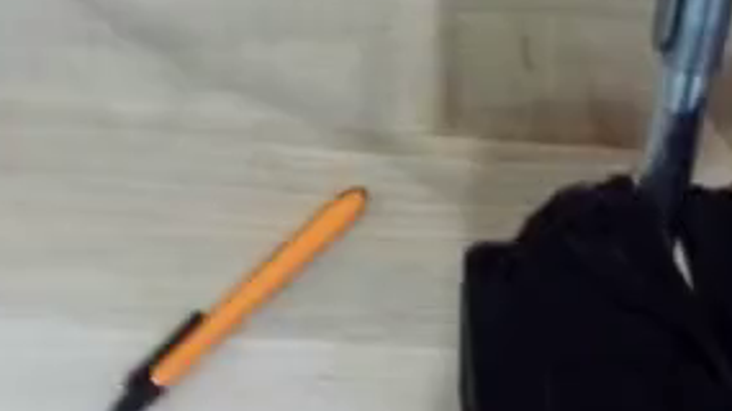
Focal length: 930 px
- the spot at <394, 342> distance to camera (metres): 0.375
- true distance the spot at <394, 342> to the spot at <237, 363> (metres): 0.063
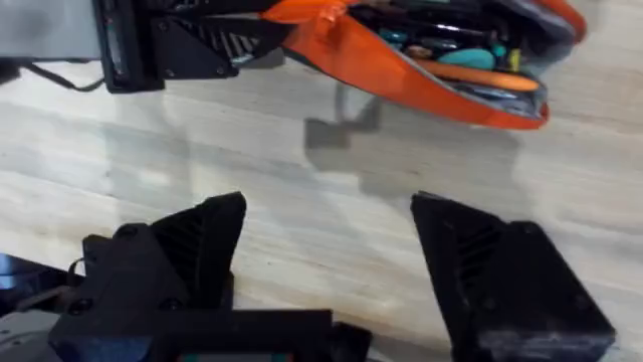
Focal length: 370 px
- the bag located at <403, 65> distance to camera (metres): 0.244
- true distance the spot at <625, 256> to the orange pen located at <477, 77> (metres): 0.230
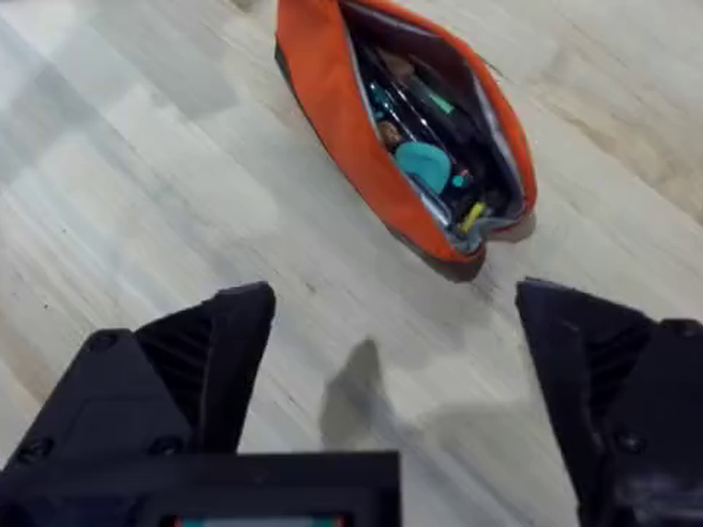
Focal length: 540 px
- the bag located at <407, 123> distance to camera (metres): 0.355
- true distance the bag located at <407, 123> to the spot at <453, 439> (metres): 0.210
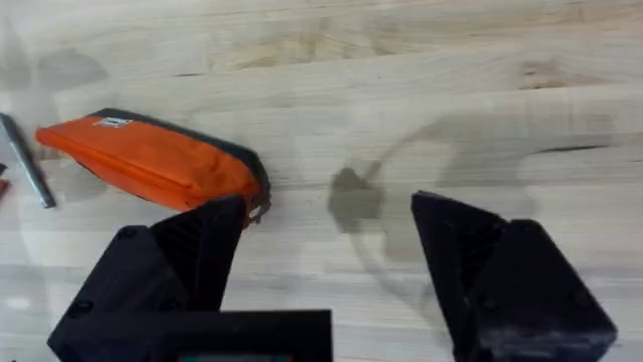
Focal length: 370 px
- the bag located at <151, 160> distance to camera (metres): 0.346
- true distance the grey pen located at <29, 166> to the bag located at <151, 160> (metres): 0.245
